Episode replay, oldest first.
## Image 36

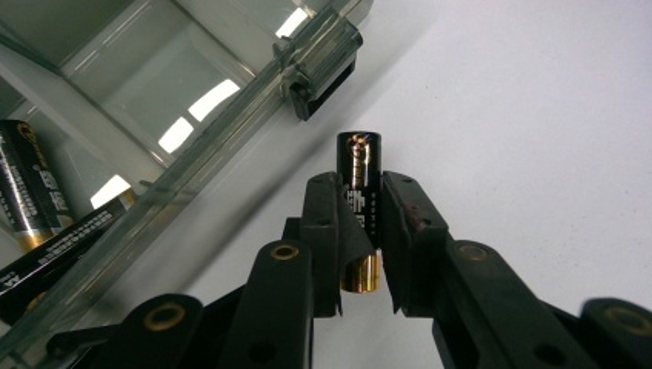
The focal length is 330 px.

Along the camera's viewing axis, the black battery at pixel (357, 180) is 9 centimeters out.
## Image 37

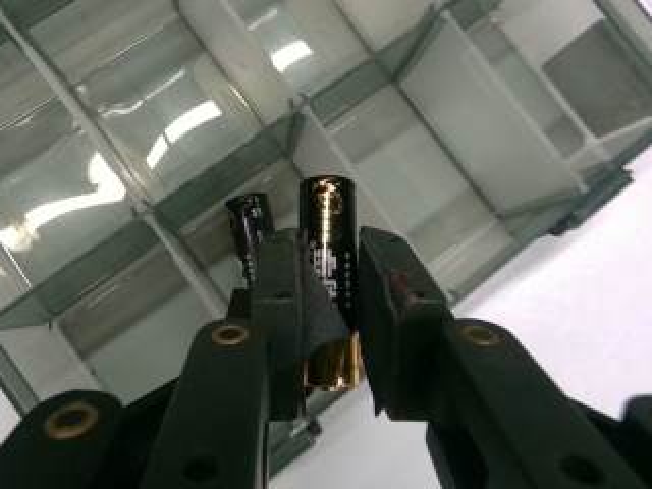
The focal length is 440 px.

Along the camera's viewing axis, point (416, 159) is 16 centimeters out.
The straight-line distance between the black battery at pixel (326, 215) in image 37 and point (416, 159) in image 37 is 8 centimeters.
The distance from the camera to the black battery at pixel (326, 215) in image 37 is 9 centimeters.
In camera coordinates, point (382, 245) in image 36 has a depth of 9 centimeters.
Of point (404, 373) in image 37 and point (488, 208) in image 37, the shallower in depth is point (404, 373) in image 37.
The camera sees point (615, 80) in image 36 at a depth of 14 centimeters.
